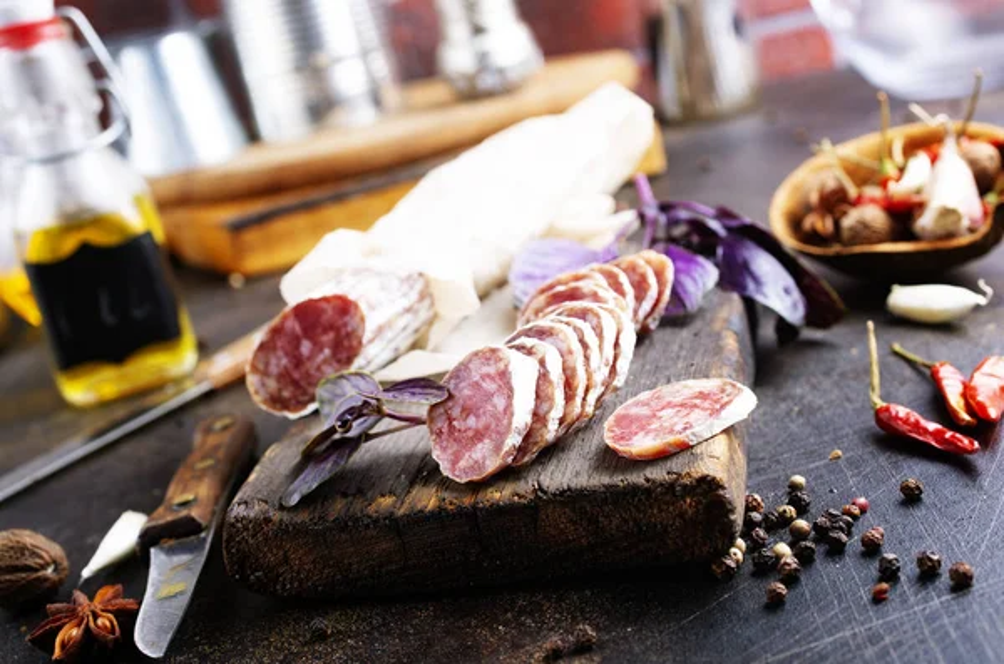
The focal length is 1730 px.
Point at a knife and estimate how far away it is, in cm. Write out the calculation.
Position in the image: (188, 527)
Edges: (143, 653), (230, 415)
Span in the image = sqrt((230 - 143)**2 + (653 - 415)**2) = 253 px
Physical span ~ 10.3 cm
Distance = focal length * physical span / span in the image = 1730 * 10.3 / 253 = 70.4 cm
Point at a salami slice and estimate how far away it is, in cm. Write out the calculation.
Position in the image: (676, 417)
Edges: (604, 439), (755, 395)
Span in the image = sqrt((755 - 604)**2 + (439 - 395)**2) = 157 px
Physical span ~ 5.8 cm
Distance = focal length * physical span / span in the image = 1730 * 5.8 / 157 = 63.9 cm
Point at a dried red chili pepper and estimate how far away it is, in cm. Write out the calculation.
Position in the image: (911, 417)
Edges: (869, 358), (969, 454)
Span in the image = sqrt((969 - 869)**2 + (454 - 358)**2) = 139 px
Physical span ~ 5.4 cm
Distance = focal length * physical span / span in the image = 1730 * 5.4 / 139 = 67.2 cm
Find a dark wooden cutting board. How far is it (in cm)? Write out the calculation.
Position in the image: (504, 509)
Edges: (228, 564), (740, 439)
Span in the image = sqrt((740 - 228)**2 + (564 - 439)**2) = 527 px
Physical span ~ 19.6 cm
Distance = focal length * physical span / span in the image = 1730 * 19.6 / 527 = 64.3 cm
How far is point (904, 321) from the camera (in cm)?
79.3
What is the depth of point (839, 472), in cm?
67.5
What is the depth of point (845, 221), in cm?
81.2
